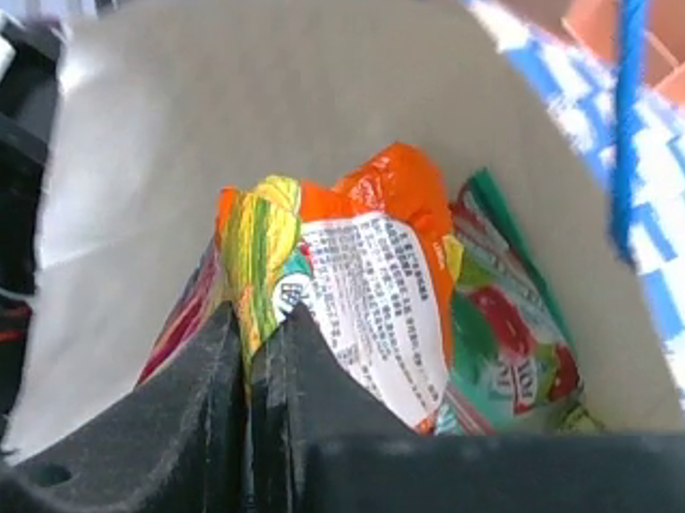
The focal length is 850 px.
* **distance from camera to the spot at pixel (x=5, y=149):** 33.1 cm
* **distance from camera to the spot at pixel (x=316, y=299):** 14.4 cm
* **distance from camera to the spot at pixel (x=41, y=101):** 34.9 cm
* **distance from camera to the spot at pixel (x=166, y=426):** 8.7 cm
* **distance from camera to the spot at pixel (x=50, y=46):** 36.1 cm
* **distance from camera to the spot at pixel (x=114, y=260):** 26.4 cm
